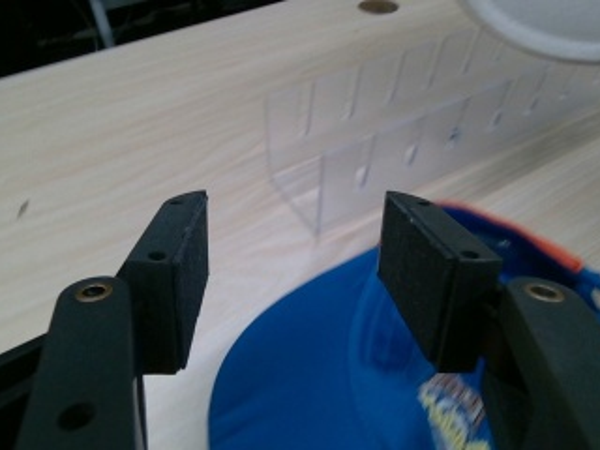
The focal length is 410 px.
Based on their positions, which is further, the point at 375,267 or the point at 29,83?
the point at 29,83

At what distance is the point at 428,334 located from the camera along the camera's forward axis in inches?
3.40

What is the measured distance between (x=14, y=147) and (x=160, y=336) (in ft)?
1.117

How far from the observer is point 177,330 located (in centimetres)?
7.9

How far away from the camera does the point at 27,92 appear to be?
38.4 centimetres

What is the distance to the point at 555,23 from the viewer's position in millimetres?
275

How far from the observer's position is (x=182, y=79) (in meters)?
0.398

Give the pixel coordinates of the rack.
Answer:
(379, 132)

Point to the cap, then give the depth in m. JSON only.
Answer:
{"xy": [323, 375], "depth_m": 0.187}

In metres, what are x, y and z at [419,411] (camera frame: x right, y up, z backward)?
(0.055, -0.086, -0.191)

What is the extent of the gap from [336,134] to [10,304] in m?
0.246

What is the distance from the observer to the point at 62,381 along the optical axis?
0.052m

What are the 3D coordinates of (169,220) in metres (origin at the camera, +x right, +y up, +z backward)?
(-0.030, 0.001, -0.093)

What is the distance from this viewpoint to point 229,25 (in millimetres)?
480

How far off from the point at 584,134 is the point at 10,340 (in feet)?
1.420

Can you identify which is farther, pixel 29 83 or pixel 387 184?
pixel 29 83

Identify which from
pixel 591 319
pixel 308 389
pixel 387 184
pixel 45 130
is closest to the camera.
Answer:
pixel 591 319

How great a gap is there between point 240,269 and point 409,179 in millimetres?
130

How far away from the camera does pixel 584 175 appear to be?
31.0 cm
